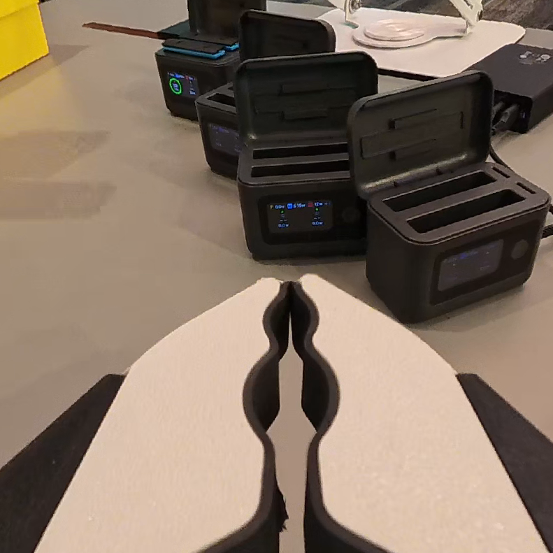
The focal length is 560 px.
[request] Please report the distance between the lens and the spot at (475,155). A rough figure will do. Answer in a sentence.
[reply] The distance from the camera to the spot at (475,155) is 29 centimetres.
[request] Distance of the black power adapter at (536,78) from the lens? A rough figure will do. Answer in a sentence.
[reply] The distance between the lens and the black power adapter at (536,78) is 42 centimetres.
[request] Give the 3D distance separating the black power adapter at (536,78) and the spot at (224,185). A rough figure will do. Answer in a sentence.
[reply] Going straight from the black power adapter at (536,78) to the spot at (224,185) covers 24 centimetres.
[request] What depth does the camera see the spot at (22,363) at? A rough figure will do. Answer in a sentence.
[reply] Measured from the camera, the spot at (22,363) is 27 centimetres away.
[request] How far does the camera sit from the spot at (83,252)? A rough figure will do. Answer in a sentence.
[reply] From the viewpoint of this photo, the spot at (83,252) is 34 centimetres away.
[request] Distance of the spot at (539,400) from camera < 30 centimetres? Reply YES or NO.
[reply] YES
